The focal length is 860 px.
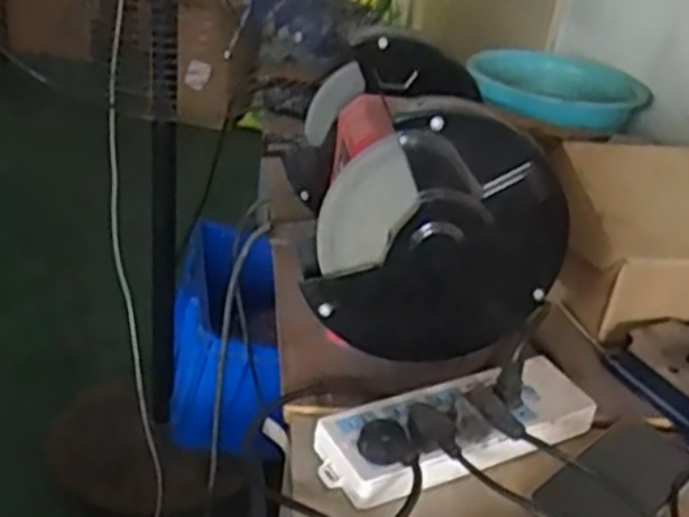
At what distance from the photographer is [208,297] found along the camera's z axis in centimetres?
162.8

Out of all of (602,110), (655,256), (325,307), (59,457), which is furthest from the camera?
(59,457)

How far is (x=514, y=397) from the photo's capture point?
701mm

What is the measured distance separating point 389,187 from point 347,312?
0.399 ft

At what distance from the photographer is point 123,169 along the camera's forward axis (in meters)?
1.760

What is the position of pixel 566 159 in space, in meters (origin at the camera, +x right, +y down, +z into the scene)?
(0.245, -0.109, 0.944)

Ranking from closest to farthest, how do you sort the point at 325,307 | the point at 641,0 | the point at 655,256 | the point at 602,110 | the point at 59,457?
the point at 325,307
the point at 655,256
the point at 602,110
the point at 641,0
the point at 59,457

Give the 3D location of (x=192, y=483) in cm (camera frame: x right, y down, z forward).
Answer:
(-27.5, 40.8, 155.8)

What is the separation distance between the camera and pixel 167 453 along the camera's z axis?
5.154 feet

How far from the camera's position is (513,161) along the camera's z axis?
69.9cm

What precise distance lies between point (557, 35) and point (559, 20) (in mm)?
37

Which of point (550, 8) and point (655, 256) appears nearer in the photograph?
point (655, 256)

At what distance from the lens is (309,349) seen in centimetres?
83.5

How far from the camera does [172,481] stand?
1546 mm

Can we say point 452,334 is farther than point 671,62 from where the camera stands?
No

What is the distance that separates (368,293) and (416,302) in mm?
46

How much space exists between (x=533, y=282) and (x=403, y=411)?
171 mm

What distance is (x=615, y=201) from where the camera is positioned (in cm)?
91.8

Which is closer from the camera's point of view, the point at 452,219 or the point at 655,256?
the point at 452,219

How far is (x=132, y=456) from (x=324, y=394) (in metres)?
1.033

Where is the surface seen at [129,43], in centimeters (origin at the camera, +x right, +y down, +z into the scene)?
(-32.2, -32.2, 130.2)

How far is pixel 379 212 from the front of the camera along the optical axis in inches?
27.84

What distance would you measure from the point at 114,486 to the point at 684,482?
122.6cm
